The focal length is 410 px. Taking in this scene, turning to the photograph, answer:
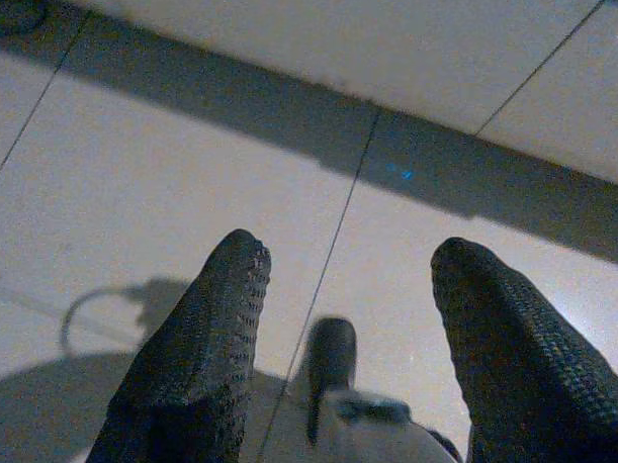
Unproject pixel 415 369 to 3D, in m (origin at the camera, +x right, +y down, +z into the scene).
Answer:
(0.161, 0.211, 0.612)

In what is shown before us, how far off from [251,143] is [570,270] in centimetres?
56.2

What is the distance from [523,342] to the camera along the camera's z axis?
6.5cm

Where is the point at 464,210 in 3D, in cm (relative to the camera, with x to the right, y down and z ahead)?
(25.5, -3.3, 65.9)

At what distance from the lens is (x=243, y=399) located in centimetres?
7.4

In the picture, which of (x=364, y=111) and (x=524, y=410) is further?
(x=364, y=111)

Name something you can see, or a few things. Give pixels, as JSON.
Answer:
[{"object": "tiled floor", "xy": [142, 168]}]

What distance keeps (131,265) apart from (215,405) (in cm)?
62.5

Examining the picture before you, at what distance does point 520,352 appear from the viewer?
6.5 cm

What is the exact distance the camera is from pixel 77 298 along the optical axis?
2.031 ft

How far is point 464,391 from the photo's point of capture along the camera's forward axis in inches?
3.21

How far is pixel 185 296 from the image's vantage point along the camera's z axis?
0.075m

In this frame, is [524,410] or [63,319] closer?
[524,410]

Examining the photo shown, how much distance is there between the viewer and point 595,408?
55mm

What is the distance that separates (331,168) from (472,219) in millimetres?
247

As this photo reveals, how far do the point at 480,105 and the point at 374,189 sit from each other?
201 millimetres

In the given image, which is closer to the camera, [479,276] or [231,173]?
[479,276]

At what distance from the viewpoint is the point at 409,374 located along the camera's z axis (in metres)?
0.611
